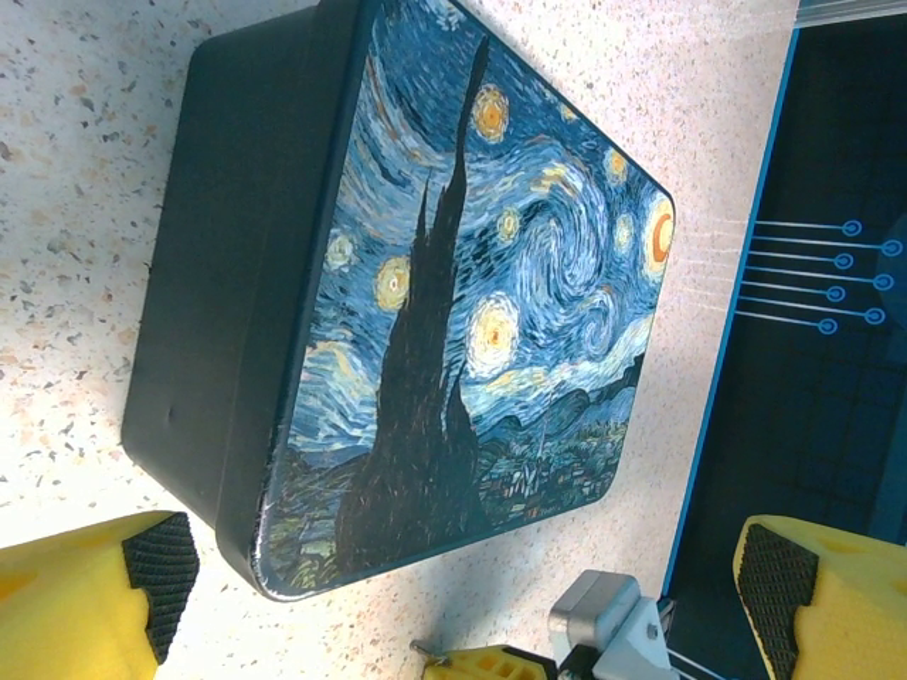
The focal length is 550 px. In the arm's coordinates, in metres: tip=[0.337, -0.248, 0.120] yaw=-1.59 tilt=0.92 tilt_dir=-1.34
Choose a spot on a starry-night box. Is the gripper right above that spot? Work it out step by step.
Starry-night box: pixel (407, 268)
Where the gripper would land: (332, 477)
Offset right in the picture ≈ 0.022 m
Offset up in the picture ≈ 0.040 m
Picture right, in the arm's axes = (cos(yaw), sin(yaw)) = (cos(-1.59), sin(-1.59)) = (-0.019, -1.000)
Picture up, in the arm's axes = (-sin(yaw), cos(yaw)) = (1.000, -0.019)
Move = offset right × picture right + offset up × picture up = 0.022 × (-0.019, -1.000) + 0.040 × (1.000, -0.019) = (0.040, -0.023) m
Target = tip + move = (0.337, -0.248) + (0.040, -0.023) = (0.377, -0.271) m
Distance to move = √(0.040² + (-0.023)²) = 0.046 m
Lined up (within 0.02 m)? 0.046 ≥ 0.02, so no
